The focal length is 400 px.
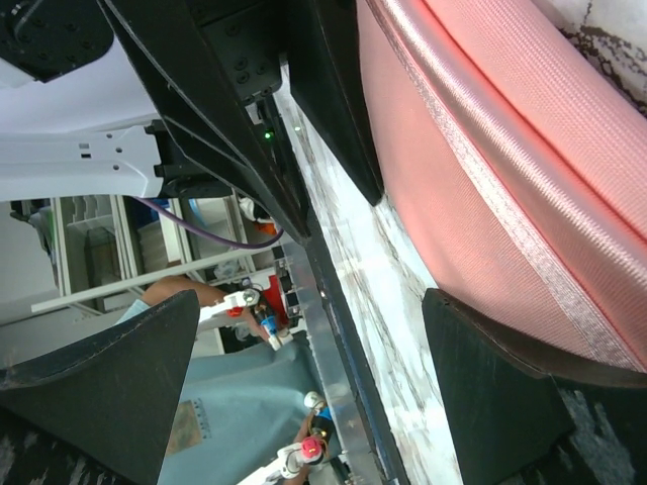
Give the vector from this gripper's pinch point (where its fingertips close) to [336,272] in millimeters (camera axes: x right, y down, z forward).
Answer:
(15, 6, 224)

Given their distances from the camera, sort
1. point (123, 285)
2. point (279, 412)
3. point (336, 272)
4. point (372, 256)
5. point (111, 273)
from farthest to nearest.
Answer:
1. point (111, 273)
2. point (123, 285)
3. point (279, 412)
4. point (336, 272)
5. point (372, 256)

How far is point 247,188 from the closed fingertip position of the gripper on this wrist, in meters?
0.060

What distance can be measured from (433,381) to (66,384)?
6.47 inches

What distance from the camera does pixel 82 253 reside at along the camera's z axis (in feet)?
7.489

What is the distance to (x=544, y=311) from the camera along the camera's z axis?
0.306 feet

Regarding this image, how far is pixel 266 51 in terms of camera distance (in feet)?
0.575

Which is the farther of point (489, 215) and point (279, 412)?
point (279, 412)

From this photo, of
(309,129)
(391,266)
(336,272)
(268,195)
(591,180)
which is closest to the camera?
(591,180)

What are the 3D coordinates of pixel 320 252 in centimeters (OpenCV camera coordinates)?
(-0.6, 0.8, 42.4)

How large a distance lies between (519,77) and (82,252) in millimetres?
2642

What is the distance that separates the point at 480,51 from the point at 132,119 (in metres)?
0.807

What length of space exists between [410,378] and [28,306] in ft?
8.978

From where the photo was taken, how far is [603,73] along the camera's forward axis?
2.66 inches

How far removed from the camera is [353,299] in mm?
333

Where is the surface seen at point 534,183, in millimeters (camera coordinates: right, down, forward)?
(43, -13, 82)

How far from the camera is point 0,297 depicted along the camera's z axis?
2293 millimetres

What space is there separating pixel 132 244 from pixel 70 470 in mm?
2430

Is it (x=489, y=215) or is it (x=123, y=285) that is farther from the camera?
(x=123, y=285)

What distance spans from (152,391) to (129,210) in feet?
8.312

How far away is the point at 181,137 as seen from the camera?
7.05 inches

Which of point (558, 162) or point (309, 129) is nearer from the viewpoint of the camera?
point (558, 162)

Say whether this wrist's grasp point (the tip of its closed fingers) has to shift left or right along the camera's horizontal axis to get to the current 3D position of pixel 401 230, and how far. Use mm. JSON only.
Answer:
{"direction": "right", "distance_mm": 40}

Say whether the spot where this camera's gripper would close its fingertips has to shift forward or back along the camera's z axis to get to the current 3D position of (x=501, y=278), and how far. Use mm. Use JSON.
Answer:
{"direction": "back", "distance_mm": 43}

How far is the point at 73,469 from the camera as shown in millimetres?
76

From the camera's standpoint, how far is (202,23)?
0.486ft

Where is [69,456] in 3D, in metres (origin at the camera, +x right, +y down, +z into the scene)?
(-0.049, 0.040, 0.074)
